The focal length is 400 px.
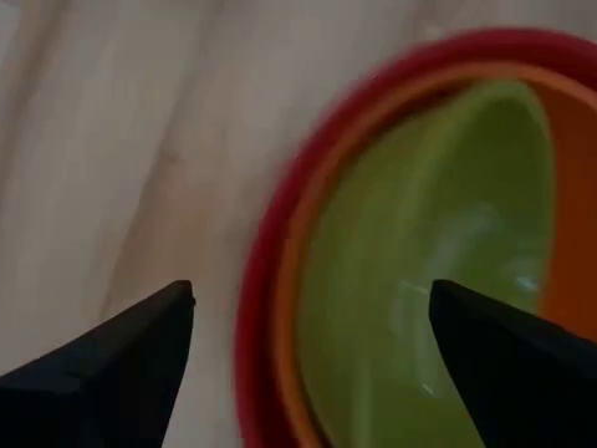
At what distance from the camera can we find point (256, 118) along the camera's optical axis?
0.25 meters

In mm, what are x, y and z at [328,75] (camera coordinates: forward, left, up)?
(263, -20, 96)

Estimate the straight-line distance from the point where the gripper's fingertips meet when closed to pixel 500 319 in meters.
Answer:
0.04

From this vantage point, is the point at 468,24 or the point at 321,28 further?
the point at 468,24

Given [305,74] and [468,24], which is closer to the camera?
[305,74]

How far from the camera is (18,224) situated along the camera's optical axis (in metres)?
0.21

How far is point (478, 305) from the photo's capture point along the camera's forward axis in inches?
3.45

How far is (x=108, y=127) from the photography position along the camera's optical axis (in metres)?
0.23

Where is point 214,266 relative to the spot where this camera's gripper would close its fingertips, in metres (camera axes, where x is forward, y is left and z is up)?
(0.133, 0.056, -0.006)

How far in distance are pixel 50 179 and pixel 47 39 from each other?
78 millimetres

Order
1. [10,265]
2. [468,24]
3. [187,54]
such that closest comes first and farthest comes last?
[10,265] → [187,54] → [468,24]

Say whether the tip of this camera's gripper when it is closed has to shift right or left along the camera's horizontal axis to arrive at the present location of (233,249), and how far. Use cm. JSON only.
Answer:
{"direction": "left", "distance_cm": 4.6}

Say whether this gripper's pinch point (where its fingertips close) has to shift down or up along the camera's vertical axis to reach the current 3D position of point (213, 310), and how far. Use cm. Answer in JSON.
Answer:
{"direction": "down", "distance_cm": 3.2}

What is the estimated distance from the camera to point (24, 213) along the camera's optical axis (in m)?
0.21

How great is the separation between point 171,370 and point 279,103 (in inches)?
7.84

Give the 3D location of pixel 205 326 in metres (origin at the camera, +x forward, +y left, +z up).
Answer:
(0.241, 0.056, -0.062)

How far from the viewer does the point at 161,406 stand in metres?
0.08

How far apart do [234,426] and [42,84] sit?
0.23 metres

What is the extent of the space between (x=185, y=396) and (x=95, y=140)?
0.16 meters

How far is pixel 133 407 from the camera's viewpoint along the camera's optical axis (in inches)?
2.70

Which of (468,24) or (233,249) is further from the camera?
(468,24)

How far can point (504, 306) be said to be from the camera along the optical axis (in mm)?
86

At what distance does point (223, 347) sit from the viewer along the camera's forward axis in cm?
24.4

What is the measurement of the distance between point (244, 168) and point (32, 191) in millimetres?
119

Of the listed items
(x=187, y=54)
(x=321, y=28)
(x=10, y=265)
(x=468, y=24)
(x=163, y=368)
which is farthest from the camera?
(x=468, y=24)

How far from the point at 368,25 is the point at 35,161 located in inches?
8.75

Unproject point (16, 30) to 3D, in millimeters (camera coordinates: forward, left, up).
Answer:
(212, 154, 106)
